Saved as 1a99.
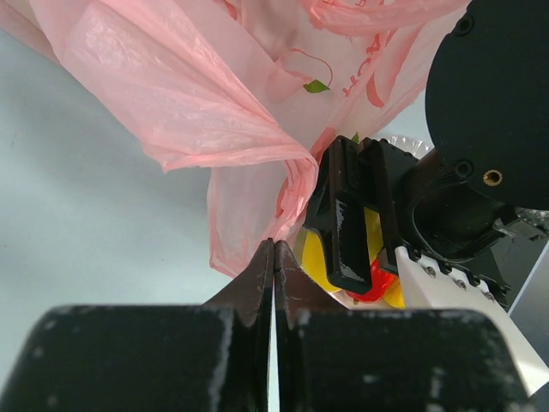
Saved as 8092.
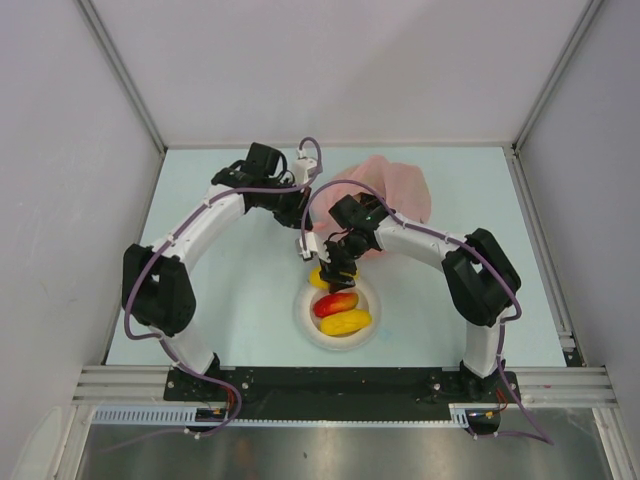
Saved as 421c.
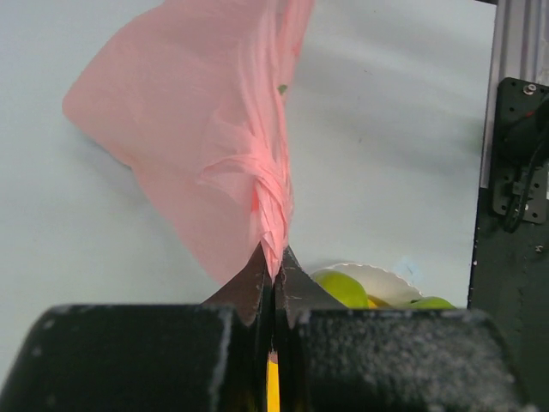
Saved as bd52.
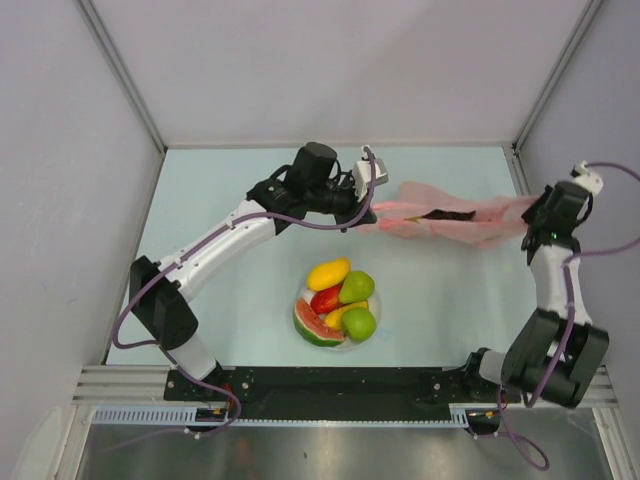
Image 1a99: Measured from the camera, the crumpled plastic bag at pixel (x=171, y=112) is 17.3 centimeters away.
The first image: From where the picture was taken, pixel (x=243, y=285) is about 9.5 centimeters away.
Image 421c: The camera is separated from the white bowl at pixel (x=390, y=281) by 36.4 centimeters.
